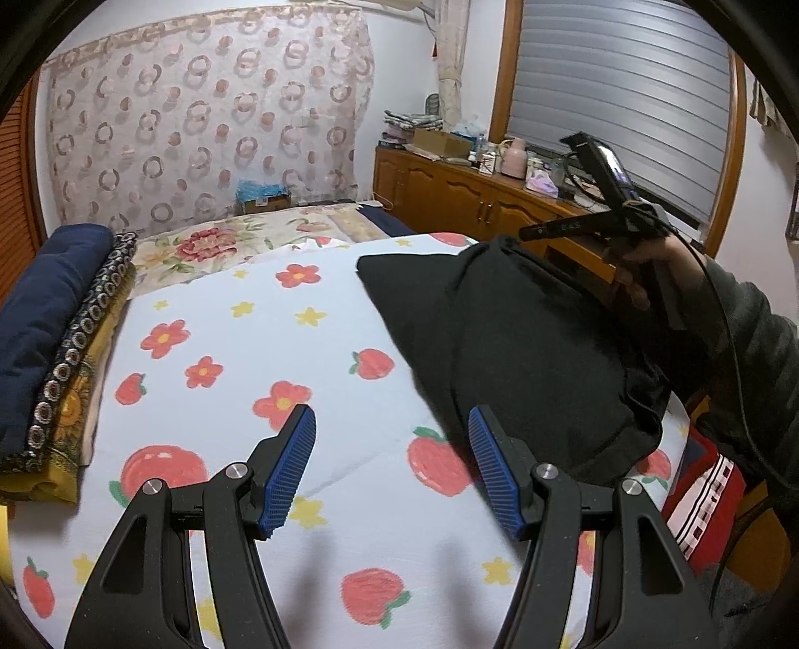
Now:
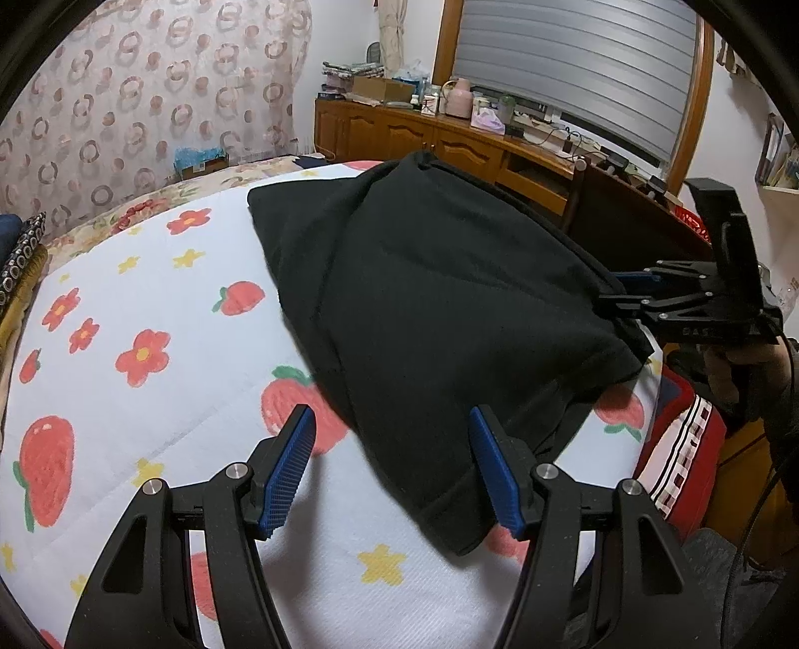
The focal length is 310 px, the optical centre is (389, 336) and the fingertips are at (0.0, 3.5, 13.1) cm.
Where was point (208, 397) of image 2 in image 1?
[359, 448]
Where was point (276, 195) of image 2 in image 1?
[386, 267]
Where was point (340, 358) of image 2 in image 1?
[463, 422]
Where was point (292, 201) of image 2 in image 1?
[402, 275]
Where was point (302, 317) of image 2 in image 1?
[434, 388]
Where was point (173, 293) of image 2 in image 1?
[303, 349]
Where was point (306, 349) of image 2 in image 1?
[439, 413]
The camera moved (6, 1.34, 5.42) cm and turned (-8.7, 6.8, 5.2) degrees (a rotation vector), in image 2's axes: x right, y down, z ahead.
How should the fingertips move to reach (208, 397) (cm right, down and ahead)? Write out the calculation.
In image 1: (359, 448)
Lens distortion: too large to triangulate
Depth by eye ≈ 14.3 cm
Right of the camera ≈ -9.7 cm
Down from the camera ≈ 3.3 cm
Offset = (right, down, depth) - fingertips = (-9.7, 3.3, 14.3) - (0.0, 3.5, 13.1) = (-9.7, -0.2, 1.2) cm
If I closed now, would that point be between the fingertips? no
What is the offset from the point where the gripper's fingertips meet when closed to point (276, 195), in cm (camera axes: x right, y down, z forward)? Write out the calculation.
In image 1: (386, 267)
Lens distortion: too large to triangulate
Depth by eye ≈ 26.5 cm
Right of the camera ≈ -11.0 cm
Down from the camera ≈ -13.7 cm
Offset = (right, down, depth) - fingertips = (-11.0, -13.7, 26.5) - (0.0, 3.5, 13.1) = (-11.0, -17.2, 13.4) cm
If I closed now, would that point be between the fingertips? no
